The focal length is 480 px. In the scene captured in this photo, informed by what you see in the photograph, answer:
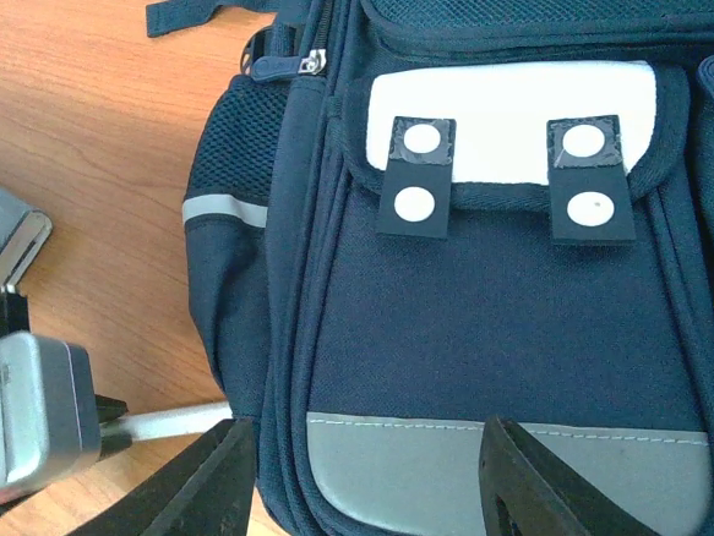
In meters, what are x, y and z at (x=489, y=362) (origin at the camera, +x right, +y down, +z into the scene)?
(0.041, 0.029, 0.147)

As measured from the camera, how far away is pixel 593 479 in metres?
0.124

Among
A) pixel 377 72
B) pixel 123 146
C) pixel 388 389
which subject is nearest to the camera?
pixel 388 389

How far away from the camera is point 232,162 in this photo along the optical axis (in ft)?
0.744

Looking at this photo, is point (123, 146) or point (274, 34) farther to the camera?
point (123, 146)

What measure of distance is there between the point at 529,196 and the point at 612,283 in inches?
1.61

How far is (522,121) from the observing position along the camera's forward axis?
186mm

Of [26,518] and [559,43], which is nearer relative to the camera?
[559,43]

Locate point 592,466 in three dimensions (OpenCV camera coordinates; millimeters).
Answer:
(63, 53, 125)

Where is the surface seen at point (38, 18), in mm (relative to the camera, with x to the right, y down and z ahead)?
(-248, -194, 375)

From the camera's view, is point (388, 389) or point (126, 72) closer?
point (388, 389)

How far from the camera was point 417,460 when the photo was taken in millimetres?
139

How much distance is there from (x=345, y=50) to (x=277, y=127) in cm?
4.9

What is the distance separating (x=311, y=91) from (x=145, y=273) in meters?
0.143

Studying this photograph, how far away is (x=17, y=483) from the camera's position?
135 millimetres

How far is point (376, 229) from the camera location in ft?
0.553

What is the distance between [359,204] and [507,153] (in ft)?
0.194

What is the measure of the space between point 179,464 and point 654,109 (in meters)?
0.189

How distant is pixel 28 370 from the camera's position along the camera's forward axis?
137mm

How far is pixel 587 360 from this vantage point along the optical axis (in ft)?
0.457

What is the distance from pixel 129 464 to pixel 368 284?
0.566ft

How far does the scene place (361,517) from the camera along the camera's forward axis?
0.449 ft

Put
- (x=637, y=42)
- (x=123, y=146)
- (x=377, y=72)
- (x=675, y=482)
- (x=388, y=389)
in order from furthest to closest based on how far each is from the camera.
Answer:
(x=123, y=146)
(x=377, y=72)
(x=637, y=42)
(x=388, y=389)
(x=675, y=482)
